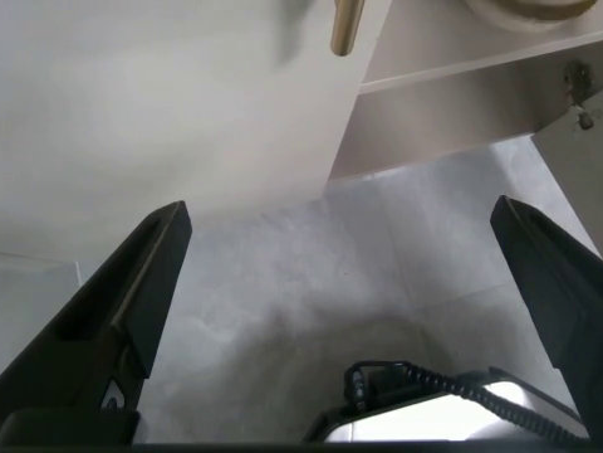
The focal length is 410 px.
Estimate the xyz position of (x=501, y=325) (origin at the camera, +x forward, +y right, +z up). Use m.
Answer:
(0.751, 0.380, -0.187)

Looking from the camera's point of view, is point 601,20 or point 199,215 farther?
point 199,215

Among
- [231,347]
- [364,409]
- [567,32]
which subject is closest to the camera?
[567,32]

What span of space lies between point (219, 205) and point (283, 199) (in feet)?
0.343

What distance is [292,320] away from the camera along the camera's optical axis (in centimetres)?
72.8

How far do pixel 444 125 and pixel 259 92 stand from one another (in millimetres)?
495

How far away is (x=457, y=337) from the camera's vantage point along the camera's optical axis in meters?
0.742

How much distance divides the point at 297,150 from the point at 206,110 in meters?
0.139

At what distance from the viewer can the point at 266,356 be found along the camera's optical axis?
28.18 inches

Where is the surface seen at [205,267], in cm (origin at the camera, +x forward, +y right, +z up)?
(73.0, -17.2, -7.3)

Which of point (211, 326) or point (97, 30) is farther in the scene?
point (211, 326)

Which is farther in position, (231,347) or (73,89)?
(231,347)

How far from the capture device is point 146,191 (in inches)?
15.21

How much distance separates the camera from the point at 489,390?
19.65 inches

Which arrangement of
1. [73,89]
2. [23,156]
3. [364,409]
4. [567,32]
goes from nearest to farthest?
[73,89], [23,156], [567,32], [364,409]

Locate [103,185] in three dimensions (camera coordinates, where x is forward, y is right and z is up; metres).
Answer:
(0.342, -0.165, 0.034)

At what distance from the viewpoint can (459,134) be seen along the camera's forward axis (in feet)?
2.224

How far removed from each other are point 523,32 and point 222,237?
1.794 ft

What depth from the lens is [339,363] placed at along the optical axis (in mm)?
723

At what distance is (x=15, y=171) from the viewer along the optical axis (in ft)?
0.909

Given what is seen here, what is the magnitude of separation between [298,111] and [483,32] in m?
0.210

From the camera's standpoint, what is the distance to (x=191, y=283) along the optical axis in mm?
725

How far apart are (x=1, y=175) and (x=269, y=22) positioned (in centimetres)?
21.1
